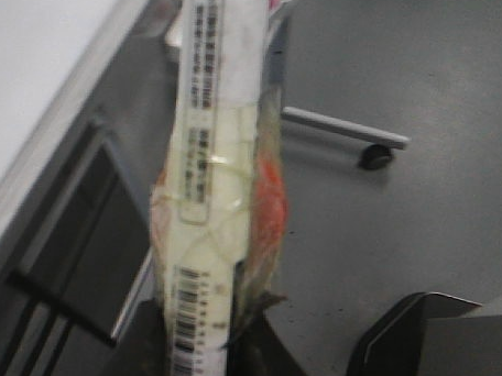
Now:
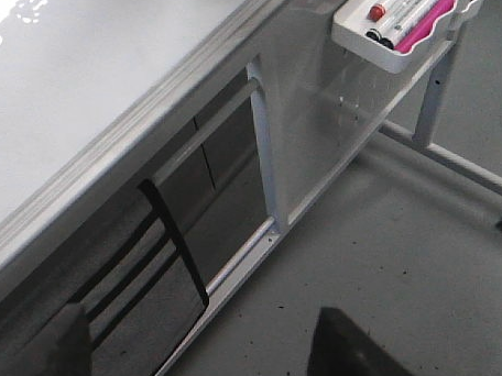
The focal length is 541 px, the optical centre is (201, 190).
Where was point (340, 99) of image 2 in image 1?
hidden
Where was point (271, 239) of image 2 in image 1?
hidden
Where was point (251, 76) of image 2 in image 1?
[99, 123]
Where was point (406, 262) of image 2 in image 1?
[291, 220]
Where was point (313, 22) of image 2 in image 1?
[144, 51]
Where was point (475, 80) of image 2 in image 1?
[306, 34]
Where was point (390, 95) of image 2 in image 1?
hidden
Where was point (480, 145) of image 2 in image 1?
[326, 94]
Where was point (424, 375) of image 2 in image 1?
[332, 319]
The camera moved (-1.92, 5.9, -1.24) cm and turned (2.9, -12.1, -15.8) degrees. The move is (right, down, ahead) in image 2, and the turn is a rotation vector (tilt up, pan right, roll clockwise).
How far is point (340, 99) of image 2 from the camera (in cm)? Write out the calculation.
Match in image 1: hidden, so can't triangulate
Estimated depth ≈ 65.5 cm
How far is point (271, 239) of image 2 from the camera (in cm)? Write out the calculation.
Match in image 1: hidden, so can't triangulate
Estimated depth ≈ 72.6 cm
